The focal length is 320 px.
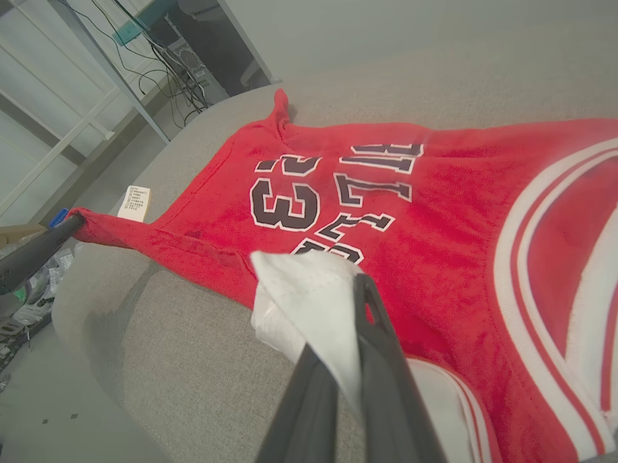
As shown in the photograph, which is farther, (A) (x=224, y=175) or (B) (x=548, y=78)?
(A) (x=224, y=175)

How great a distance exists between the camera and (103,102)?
1.667 metres

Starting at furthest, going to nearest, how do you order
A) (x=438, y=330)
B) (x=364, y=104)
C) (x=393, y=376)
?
(x=364, y=104) → (x=438, y=330) → (x=393, y=376)

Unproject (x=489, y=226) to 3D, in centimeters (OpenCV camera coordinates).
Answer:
(10.0, -0.3, 16.5)

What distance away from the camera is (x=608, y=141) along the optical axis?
0.523 ft

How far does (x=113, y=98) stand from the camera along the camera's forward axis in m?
1.694

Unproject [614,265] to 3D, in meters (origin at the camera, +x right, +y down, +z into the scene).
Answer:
(0.141, 0.016, 0.129)

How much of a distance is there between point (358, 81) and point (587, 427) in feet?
1.232

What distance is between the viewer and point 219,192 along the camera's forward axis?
35.5 centimetres

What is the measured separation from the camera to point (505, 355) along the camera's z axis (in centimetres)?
13.3

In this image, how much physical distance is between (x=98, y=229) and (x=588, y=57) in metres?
0.434

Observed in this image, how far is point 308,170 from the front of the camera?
0.246m

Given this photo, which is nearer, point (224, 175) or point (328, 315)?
point (328, 315)

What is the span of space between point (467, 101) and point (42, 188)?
6.270 ft

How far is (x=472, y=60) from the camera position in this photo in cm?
28.4

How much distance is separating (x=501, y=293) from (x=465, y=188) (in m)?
0.065

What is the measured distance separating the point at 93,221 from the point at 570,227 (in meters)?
0.367

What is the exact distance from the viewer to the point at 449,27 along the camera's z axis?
1.760ft

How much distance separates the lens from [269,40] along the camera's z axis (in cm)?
77.9

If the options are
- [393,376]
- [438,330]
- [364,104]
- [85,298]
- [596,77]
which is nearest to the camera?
[393,376]

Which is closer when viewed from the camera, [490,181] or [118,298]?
[490,181]

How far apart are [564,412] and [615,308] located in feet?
0.166

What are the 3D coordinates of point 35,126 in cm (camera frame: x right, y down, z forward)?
(-123.7, -47.8, 154.5)
